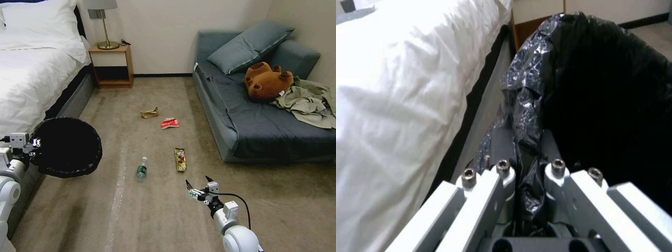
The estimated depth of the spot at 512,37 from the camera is 142.0 cm.
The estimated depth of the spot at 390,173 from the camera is 26.9 cm.
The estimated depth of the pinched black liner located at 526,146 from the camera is 9.7 cm.
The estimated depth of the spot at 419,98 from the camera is 35.1 cm.
